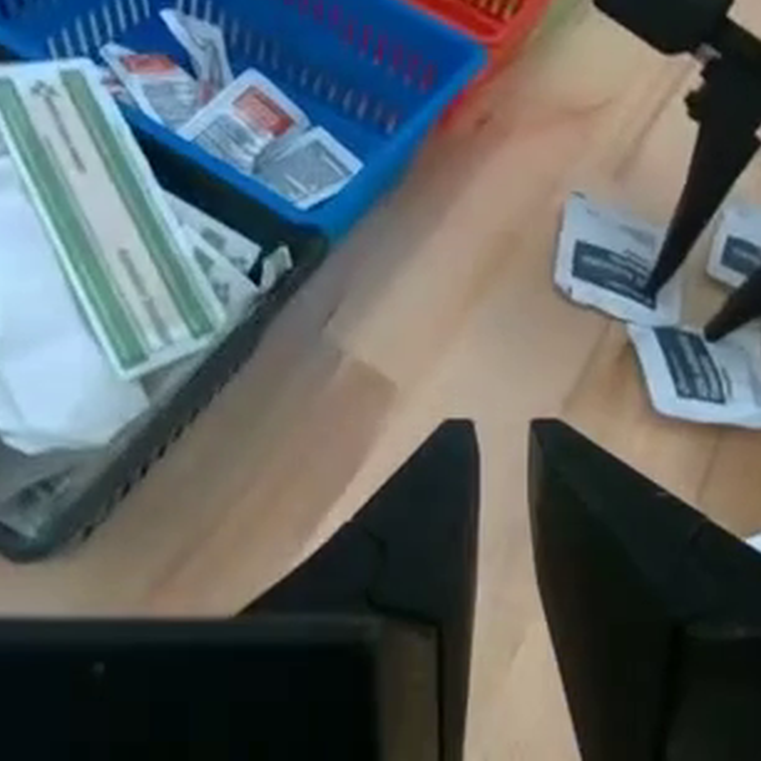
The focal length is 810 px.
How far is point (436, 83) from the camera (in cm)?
29.8
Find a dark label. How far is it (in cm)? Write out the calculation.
Position in the image: (695, 374)
Endpoints: (681, 331), (706, 401)
Size in pixels = sqrt((706 - 681)^2 + (401 - 331)^2) = 74 px
True size ≈ 2.9 cm
Distance = focal length * true size / size in pixels = 810 * 2.9 / 74 = 31.7 cm
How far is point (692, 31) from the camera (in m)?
0.263
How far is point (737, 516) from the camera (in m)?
0.268
